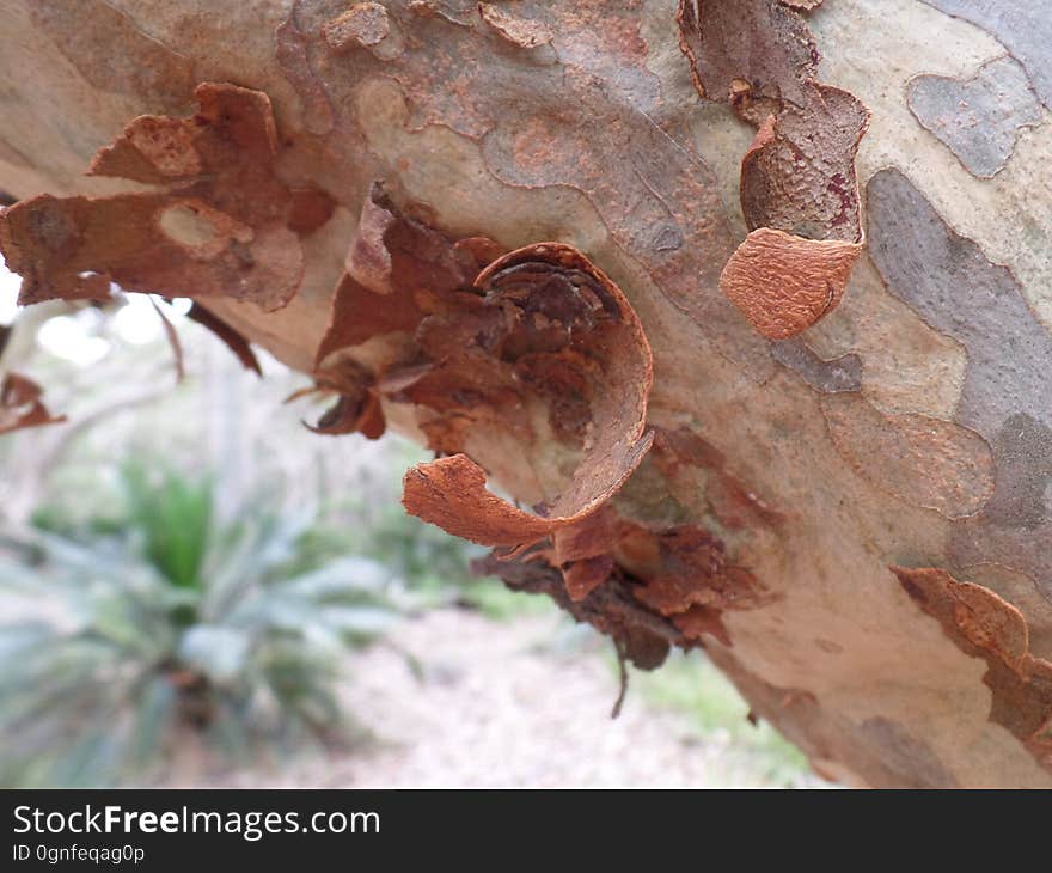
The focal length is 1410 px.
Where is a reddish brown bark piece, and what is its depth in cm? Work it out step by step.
Pixel: (616, 394)
Edges: (499, 544), (597, 269)
Apparent size = √((597 - 499)² + (544 - 269)²) = 292 px
Physical size ≈ 6.2 cm
Distance = focal length × physical size / apparent size = 1410 × 6.2 / 292 = 29.9 cm
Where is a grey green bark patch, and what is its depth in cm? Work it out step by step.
Pixel: (977, 113)
Edges: (910, 110), (1040, 115)
Apparent size = √((1040 - 910)² + (115 - 110)²) = 130 px
Physical size ≈ 2.7 cm
Distance = focal length × physical size / apparent size = 1410 × 2.7 / 130 = 29.3 cm
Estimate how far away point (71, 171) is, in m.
0.320
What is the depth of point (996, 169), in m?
0.293
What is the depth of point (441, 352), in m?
0.323
